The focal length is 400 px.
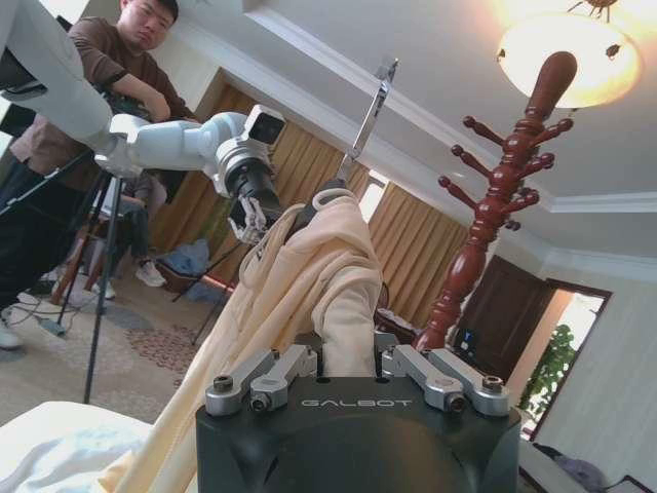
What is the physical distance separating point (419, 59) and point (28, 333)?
2.96 m

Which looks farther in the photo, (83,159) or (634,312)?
(634,312)

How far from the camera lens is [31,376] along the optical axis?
5.428ft

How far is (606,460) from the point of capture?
3375 millimetres

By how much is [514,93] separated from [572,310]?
9.831 feet

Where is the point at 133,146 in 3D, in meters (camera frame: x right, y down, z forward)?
(-0.292, -0.159, 0.614)

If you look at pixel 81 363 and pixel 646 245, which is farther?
pixel 646 245

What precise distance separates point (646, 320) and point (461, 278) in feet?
12.30

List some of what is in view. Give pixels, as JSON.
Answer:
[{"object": "hanger", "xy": [310, 209]}, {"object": "garment", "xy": [297, 297]}]

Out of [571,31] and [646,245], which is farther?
[646,245]

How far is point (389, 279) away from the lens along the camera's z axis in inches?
209.37

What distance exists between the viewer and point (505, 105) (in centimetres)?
291.0

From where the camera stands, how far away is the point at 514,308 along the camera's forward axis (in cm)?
489.3

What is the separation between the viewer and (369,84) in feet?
11.59

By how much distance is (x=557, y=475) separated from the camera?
309.9 centimetres

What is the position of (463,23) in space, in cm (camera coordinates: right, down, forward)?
(82.1, -133.3, 234.1)

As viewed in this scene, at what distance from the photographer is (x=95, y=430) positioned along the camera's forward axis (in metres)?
0.66

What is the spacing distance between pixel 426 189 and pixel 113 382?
3939mm
